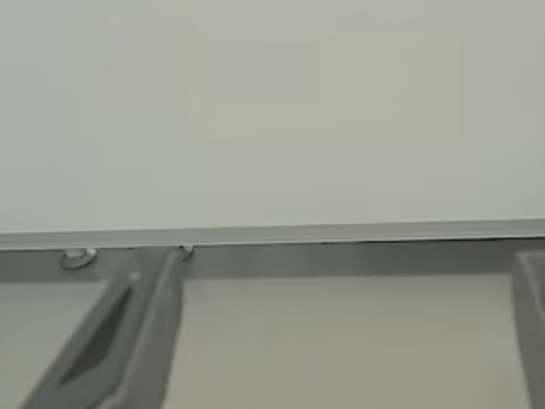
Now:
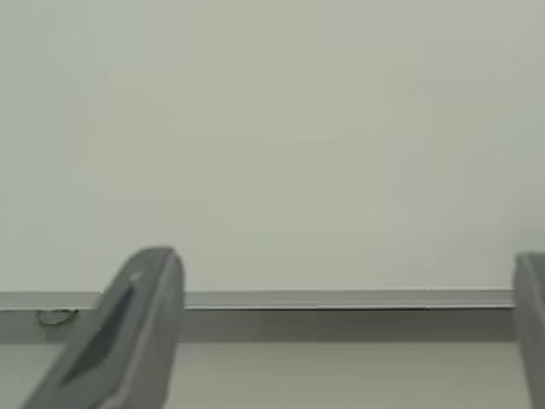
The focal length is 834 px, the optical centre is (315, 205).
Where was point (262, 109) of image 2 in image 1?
[369, 44]
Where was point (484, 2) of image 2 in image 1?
out of view
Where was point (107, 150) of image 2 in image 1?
[223, 89]
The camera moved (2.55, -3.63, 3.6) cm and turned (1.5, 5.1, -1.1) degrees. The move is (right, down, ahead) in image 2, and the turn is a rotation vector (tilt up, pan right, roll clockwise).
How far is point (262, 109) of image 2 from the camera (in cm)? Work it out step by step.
Same point in image 1: (369, 44)
Lens distortion: small
With the camera's turn undone = (369, 44) rotated by (-1.5, -5.1, 1.1) degrees = (297, 67)
Shift in y = 67 − 109 = -42 px
Pixels from centre = 67 − 205 = -138 px
Depth = (focal length × move down − pixels from centre × move ahead) / shift = (834 × (-3.63) − (-138) × 3.6) / (-42) = (-3027.42 − (-496.8)) / (-42) = -2530.62 / (-42) = 60.3 cm
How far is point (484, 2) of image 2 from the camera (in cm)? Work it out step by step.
Same point in image 1: out of view, so can't triangulate
Depth by eye ≈ 56.4 cm
